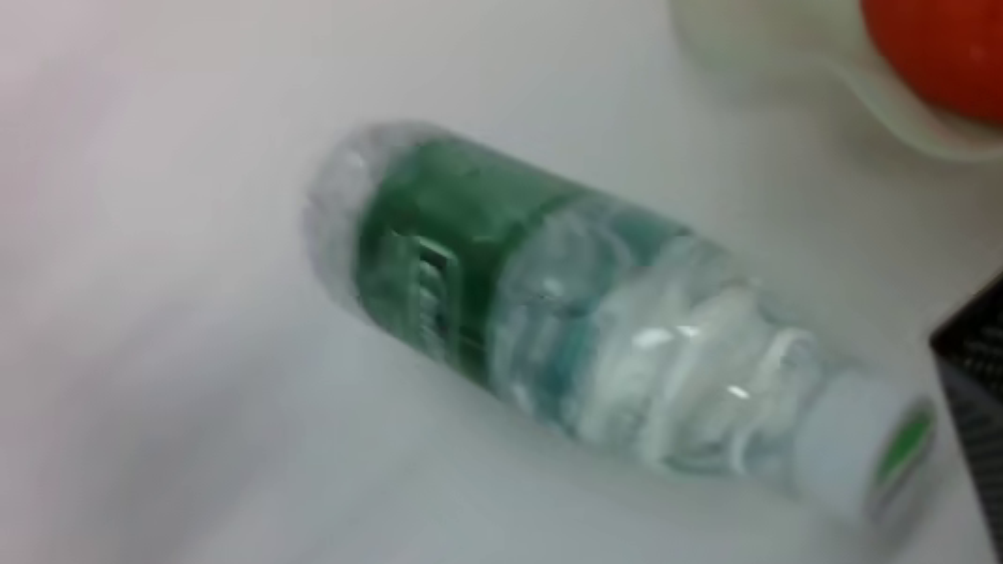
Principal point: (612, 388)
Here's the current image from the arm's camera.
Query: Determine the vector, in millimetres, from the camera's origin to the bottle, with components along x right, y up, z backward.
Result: (-7, 14, -259)
